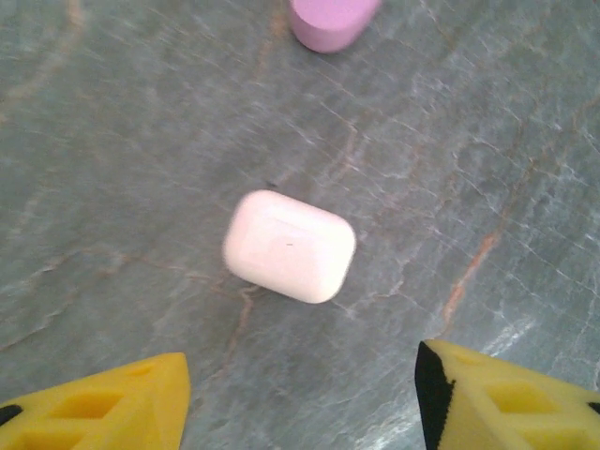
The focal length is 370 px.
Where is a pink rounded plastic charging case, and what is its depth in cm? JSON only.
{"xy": [331, 19], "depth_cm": 18.4}
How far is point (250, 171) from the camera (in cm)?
19.5
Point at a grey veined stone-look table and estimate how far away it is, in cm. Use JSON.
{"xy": [487, 141], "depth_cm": 20.4}
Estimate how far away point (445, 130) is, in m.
0.204
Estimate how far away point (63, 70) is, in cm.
19.7
